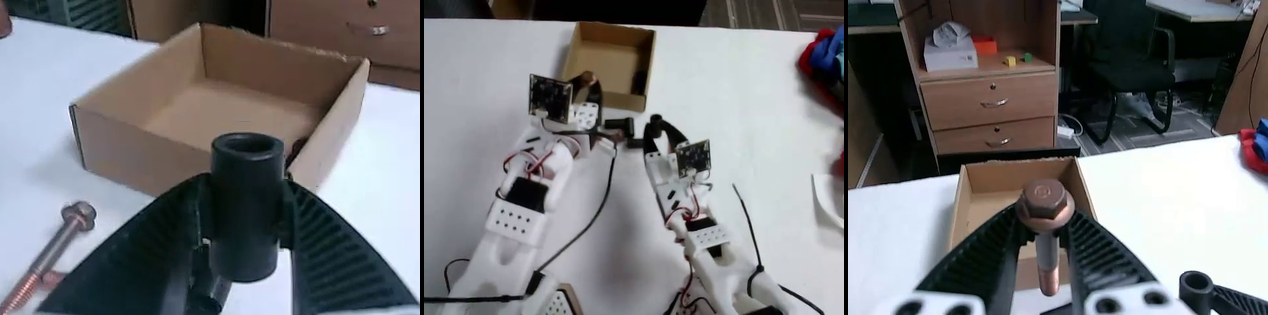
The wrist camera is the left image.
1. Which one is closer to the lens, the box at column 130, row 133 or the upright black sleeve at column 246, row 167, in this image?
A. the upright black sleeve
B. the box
A
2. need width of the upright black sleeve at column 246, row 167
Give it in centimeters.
1.9 centimeters
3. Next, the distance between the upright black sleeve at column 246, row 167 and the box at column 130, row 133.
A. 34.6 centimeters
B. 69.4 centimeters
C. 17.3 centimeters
C
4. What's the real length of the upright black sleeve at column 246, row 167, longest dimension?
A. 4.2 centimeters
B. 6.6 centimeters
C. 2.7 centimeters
A
